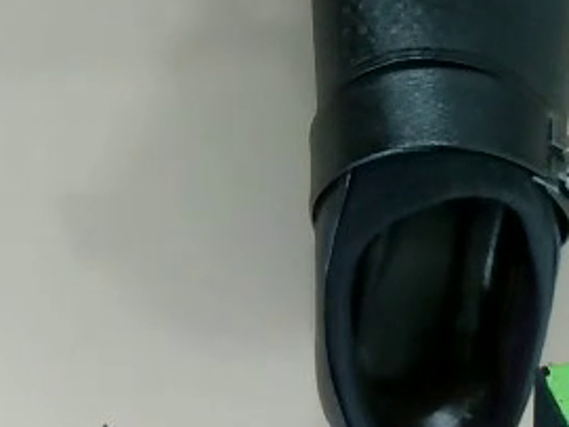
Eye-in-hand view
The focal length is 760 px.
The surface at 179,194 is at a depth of 29 cm.
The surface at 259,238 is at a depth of 29 cm.
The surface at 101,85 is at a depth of 27 cm.
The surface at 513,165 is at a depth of 18 cm.
